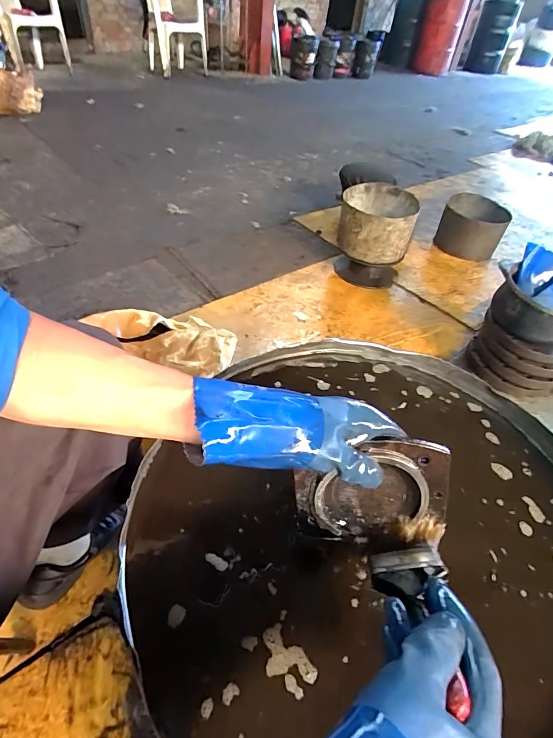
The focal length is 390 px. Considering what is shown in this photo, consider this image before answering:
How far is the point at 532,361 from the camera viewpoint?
3.412ft

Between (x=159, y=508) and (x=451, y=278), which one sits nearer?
(x=159, y=508)

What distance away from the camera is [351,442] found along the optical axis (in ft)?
1.25

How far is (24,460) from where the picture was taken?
0.39 meters

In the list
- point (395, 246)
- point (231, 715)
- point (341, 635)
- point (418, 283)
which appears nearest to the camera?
point (231, 715)

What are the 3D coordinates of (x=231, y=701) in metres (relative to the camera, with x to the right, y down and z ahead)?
(-0.039, 0.290, 0.340)

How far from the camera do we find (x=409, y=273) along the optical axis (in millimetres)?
1589

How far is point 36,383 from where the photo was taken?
12.81 inches

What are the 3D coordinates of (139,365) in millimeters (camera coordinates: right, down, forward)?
(-126, -3, 357)

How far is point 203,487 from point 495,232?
1.59 metres

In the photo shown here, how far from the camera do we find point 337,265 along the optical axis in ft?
5.31

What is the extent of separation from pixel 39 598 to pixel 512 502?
0.75 meters

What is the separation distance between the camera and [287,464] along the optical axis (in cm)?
36.6

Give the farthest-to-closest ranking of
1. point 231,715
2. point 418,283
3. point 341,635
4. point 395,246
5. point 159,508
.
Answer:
point 418,283 > point 395,246 > point 159,508 > point 341,635 > point 231,715

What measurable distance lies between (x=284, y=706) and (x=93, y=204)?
1.89 m

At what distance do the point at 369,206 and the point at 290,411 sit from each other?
1358 millimetres

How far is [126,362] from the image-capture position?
1.159 ft

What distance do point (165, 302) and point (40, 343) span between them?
3.511ft

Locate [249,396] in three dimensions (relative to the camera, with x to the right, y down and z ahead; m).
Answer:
(-0.025, 0.025, 0.356)

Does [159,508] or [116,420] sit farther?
[159,508]

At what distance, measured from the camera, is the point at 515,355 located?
1058 millimetres

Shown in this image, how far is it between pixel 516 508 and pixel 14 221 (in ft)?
6.11

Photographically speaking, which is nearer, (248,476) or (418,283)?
(248,476)
